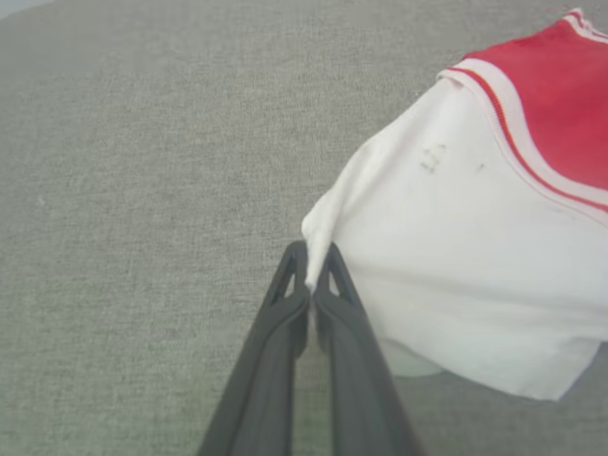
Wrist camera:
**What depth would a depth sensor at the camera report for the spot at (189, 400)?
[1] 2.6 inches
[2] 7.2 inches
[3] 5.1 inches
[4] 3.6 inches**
3

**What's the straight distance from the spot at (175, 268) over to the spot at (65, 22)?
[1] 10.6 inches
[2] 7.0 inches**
1

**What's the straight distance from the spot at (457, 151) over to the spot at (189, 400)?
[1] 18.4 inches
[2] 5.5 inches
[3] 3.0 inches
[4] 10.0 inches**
2

